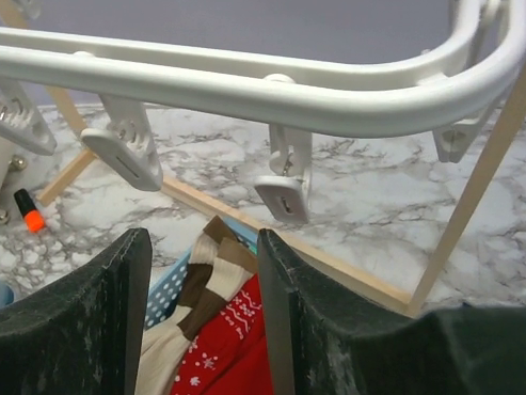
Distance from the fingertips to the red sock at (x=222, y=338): 36.6 cm.
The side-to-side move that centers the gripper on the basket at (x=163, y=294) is 6.2 cm to the left.
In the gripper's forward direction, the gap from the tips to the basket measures 15.5 cm.
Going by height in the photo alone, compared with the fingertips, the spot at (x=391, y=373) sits lower.
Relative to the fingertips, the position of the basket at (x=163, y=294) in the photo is lower.
